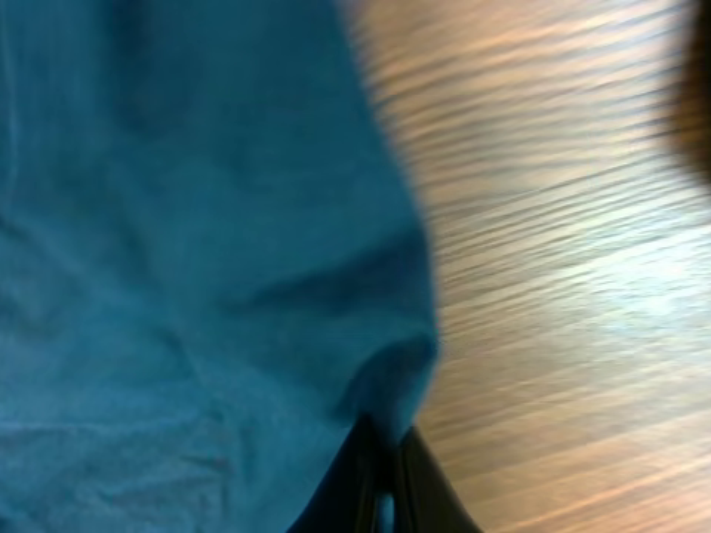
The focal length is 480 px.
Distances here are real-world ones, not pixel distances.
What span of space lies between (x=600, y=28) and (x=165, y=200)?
0.344 feet

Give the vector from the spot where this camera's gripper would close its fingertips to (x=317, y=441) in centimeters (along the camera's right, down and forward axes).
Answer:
(-1.8, 1.6, 4.5)

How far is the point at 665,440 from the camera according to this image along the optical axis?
157 millimetres

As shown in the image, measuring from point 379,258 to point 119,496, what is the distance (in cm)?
10.4

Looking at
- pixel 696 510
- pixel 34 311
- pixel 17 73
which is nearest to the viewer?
pixel 17 73

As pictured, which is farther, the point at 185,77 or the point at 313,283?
the point at 313,283

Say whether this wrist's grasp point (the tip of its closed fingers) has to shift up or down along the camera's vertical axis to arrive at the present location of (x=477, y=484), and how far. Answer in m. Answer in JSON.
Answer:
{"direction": "down", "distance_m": 0.038}

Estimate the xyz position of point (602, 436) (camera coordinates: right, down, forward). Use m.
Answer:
(0.082, 0.056, 0.153)

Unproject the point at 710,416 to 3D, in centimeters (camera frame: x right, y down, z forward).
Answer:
(12.1, 5.2, 15.4)

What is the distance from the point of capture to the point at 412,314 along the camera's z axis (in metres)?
0.128

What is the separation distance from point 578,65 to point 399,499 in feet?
0.321

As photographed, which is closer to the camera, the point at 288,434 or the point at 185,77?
the point at 185,77

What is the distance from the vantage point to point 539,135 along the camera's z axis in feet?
0.364

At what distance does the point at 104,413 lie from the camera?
0.133 m

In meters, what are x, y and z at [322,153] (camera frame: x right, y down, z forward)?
(-0.007, -0.026, 0.110)

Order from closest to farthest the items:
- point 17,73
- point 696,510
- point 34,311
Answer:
point 17,73 < point 34,311 < point 696,510

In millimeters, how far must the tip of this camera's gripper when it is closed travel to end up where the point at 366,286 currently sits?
42

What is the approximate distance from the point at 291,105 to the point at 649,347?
0.408 ft

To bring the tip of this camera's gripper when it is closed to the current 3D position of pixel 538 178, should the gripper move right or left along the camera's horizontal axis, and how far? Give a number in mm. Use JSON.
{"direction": "right", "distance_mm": 38}

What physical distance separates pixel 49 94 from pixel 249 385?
81 millimetres

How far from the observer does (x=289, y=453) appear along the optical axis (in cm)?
14.1

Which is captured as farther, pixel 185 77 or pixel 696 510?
pixel 696 510

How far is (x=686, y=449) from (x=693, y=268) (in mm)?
73

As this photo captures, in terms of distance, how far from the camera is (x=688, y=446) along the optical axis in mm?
159

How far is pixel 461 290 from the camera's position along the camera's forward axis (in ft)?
0.415

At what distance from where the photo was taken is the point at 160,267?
0.117m

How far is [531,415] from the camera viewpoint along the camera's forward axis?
0.480 ft
